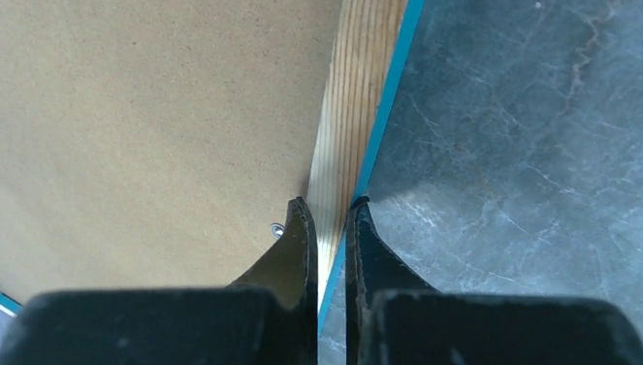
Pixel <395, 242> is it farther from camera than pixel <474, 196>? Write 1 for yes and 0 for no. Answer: 1
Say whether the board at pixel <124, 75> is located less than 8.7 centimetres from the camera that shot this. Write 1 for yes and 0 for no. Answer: 0
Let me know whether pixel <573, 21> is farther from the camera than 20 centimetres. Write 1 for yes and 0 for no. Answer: 0
